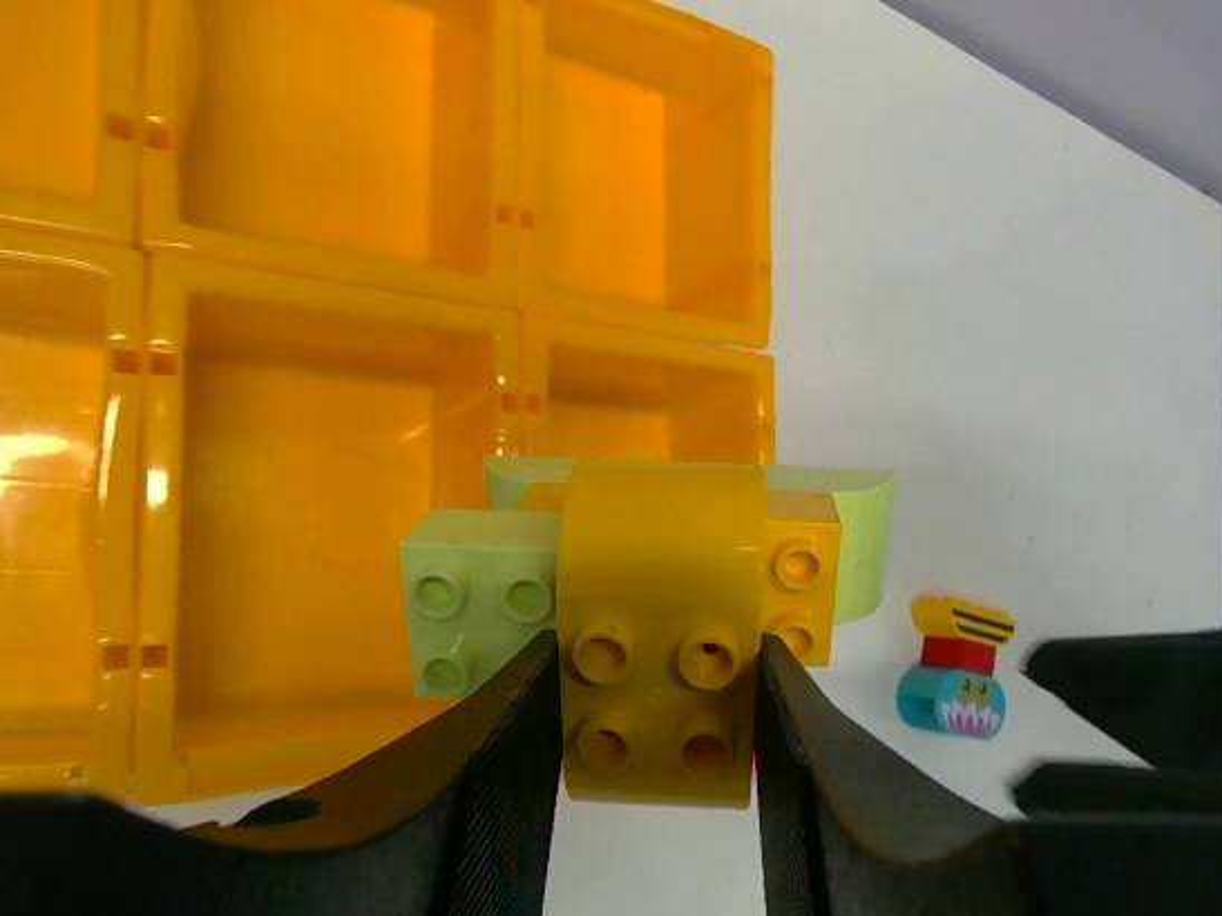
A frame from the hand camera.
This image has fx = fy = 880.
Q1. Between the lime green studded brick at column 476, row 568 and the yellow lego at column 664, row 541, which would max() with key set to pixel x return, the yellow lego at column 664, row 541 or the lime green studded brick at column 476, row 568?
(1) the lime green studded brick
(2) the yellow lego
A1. 2

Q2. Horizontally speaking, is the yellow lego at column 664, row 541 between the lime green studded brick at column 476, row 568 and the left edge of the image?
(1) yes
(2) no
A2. 2

